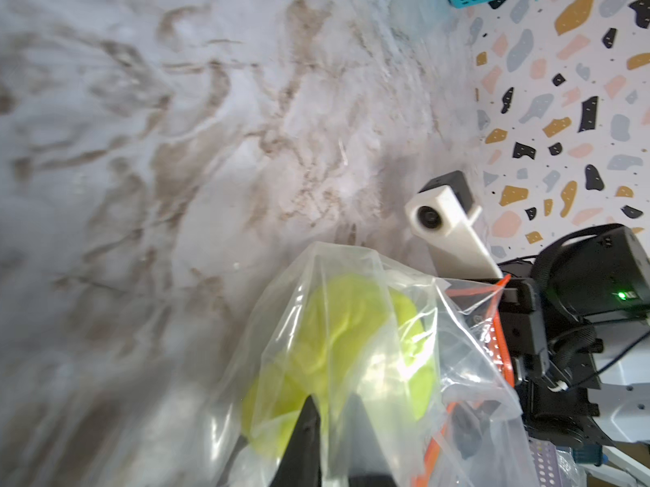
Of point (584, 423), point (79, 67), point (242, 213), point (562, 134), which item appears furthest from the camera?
point (562, 134)

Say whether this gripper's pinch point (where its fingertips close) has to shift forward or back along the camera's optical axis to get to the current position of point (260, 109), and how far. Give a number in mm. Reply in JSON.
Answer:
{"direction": "forward", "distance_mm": 50}

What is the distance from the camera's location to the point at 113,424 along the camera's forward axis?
9.1 centimetres

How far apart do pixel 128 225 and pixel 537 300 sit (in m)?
0.25

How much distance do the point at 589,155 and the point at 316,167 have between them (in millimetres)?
611

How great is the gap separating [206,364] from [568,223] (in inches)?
27.61

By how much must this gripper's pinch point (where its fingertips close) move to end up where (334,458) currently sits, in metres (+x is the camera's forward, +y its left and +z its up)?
(-0.022, 0.001, 0.000)

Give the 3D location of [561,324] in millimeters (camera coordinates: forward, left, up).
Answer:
(227, -206, -66)

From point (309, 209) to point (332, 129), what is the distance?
0.192 ft

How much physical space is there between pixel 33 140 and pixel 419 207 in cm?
20.1

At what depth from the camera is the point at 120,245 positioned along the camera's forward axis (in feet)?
0.32

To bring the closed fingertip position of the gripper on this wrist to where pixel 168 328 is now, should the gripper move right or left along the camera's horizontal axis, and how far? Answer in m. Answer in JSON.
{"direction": "left", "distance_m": 0.063}

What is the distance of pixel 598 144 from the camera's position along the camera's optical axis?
0.49 meters

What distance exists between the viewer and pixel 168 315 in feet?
0.35

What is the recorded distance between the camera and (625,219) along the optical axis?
492 mm

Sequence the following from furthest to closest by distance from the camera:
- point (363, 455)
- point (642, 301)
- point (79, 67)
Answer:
point (642, 301), point (79, 67), point (363, 455)

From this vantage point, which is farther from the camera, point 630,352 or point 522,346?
point 630,352

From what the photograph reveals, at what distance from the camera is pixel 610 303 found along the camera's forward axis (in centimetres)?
19.5

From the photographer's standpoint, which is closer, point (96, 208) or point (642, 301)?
point (96, 208)

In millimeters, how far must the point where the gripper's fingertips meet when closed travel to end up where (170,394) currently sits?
63

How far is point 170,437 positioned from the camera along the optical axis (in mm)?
103

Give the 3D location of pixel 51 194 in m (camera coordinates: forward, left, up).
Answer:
(0.085, 0.081, 0.014)

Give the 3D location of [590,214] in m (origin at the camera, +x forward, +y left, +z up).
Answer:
(0.519, -0.522, 0.054)

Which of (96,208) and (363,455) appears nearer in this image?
(363,455)

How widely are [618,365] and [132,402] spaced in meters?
0.36

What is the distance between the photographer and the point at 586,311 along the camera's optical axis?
0.21 metres

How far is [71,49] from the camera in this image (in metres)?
0.09
